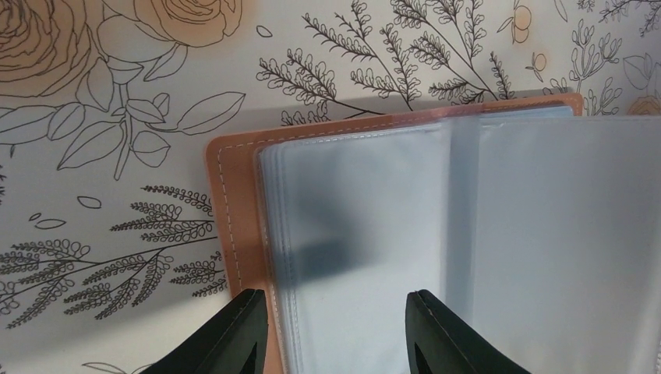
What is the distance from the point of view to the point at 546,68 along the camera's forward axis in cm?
14.1

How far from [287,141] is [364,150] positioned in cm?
2.5

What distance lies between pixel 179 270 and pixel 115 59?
2.35 inches

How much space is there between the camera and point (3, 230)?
82 millimetres

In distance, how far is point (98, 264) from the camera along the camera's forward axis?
9.1 cm

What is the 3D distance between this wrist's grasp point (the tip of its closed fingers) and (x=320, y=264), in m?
0.020

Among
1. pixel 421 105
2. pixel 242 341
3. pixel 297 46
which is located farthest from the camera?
pixel 421 105

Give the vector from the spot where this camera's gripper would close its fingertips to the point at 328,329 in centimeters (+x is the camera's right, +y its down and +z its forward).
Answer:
(-0.3, 1.6, 2.4)

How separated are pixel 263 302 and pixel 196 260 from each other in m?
0.024

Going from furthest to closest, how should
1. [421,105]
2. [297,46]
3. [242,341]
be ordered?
1. [421,105]
2. [297,46]
3. [242,341]

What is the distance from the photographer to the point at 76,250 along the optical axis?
0.089 m

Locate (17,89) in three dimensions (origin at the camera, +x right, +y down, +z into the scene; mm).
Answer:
(-73, -22, 78)

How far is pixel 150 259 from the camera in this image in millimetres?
96

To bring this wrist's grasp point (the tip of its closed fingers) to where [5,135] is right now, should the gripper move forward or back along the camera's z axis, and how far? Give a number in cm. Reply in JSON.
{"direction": "back", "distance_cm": 1.7}

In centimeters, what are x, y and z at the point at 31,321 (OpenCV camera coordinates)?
(-7.9, 3.6, 8.8)

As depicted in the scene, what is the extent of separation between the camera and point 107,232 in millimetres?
90

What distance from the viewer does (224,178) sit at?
0.099 metres

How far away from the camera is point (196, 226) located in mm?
99

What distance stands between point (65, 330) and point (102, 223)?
32mm

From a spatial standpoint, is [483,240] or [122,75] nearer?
[122,75]

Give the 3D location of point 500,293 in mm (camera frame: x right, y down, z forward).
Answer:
(64, 41, 128)

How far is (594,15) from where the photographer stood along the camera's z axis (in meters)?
0.145

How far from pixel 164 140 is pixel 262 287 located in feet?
0.177

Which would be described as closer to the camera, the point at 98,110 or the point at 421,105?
the point at 98,110

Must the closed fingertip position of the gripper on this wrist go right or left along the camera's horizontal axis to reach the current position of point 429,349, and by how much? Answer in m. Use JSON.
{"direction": "right", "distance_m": 0.021}

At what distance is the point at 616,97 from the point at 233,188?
184 mm

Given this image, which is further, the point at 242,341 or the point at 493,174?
the point at 493,174
